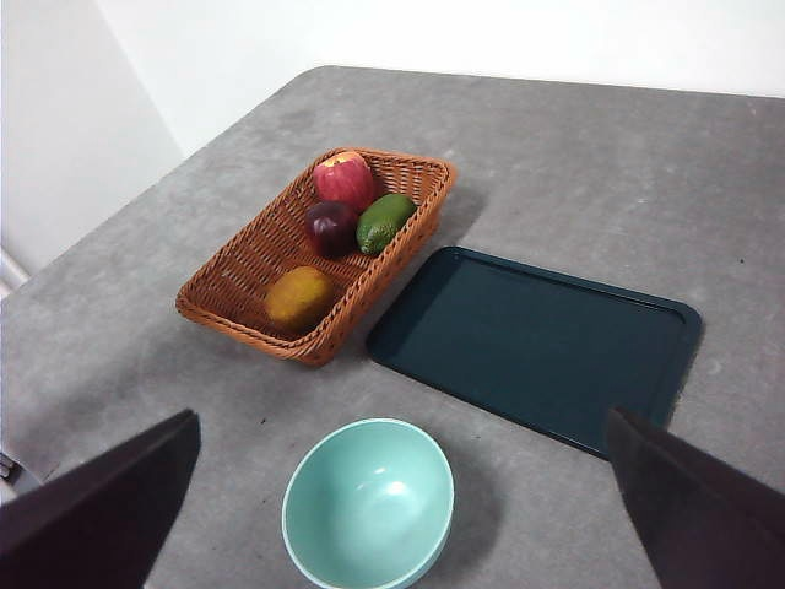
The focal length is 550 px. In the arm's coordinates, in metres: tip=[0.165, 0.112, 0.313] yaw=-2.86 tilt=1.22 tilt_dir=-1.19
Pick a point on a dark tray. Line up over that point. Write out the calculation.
Dark tray: at (536, 345)
Where the gripper would land: below the image
Offset right in the image ~ 0.047 m
Offset up in the image ~ 0.263 m
Image right, in the arm's axes = (cos(yaw), sin(yaw)) = (cos(-2.86), sin(-2.86)) = (-0.961, -0.278)
Image up, in the arm's axes = (-sin(yaw), cos(yaw)) = (0.278, -0.961)
Move = offset right * image right + offset up * image up = 0.047 * (-0.961, -0.278) + 0.263 * (0.278, -0.961) = (0.028, -0.266) m
Goal = tip + move = (0.165, 0.112) + (0.028, -0.266) = (0.193, -0.154) m
Distance to move = sqrt(0.028**2 + (-0.266)**2) = 0.267 m
Lined up before the move (within 0.02 m)? 0.267 >= 0.02, so no
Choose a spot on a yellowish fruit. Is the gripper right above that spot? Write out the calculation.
Yellowish fruit: at (301, 296)
Where the gripper would land: below the image
Offset right in the image ~ -0.165 m
Offset up in the image ~ 0.327 m
Image right, in the arm's axes = (cos(yaw), sin(yaw)) = (cos(-2.86), sin(-2.86)) = (-0.961, -0.278)
Image up, in the arm's axes = (-sin(yaw), cos(yaw)) = (0.278, -0.961)
Move = offset right * image right + offset up * image up = -0.165 * (-0.961, -0.278) + 0.327 * (0.278, -0.961) = (0.249, -0.268) m
Goal = tip + move = (0.165, 0.112) + (0.249, -0.268) = (0.414, -0.156) m
Distance to move = sqrt(0.249**2 + (-0.268)**2) = 0.366 m
Lined up (within 0.02 m)? 0.366 >= 0.02, so no
